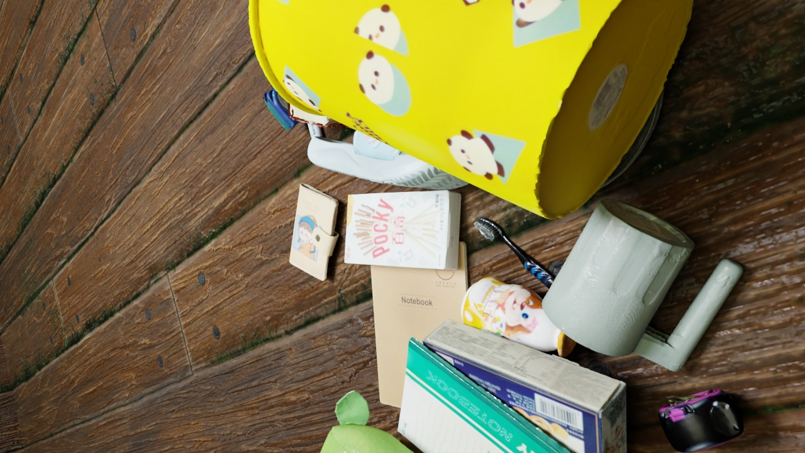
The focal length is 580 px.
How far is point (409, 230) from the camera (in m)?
0.648
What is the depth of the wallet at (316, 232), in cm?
77.9
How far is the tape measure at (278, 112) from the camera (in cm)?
76.8
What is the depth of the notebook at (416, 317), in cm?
67.6
